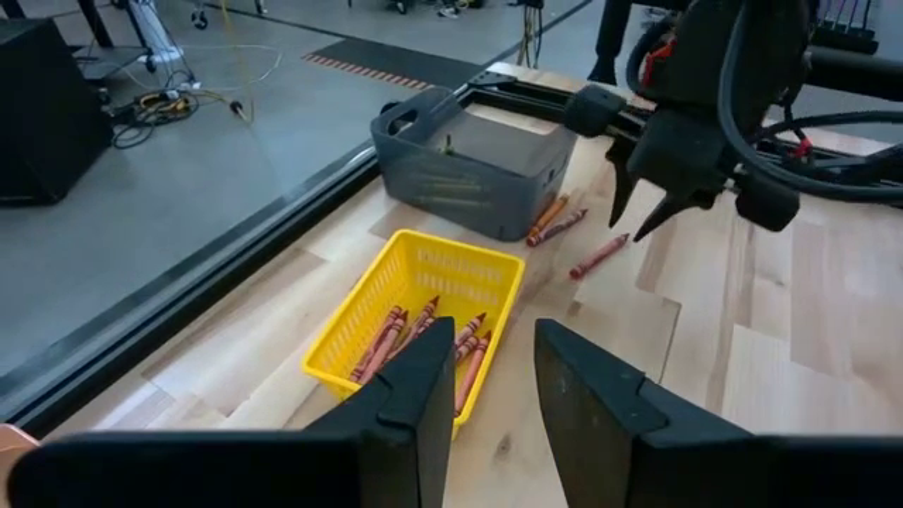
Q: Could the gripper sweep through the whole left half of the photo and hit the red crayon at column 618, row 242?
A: no
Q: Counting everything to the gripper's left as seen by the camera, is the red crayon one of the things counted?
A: no
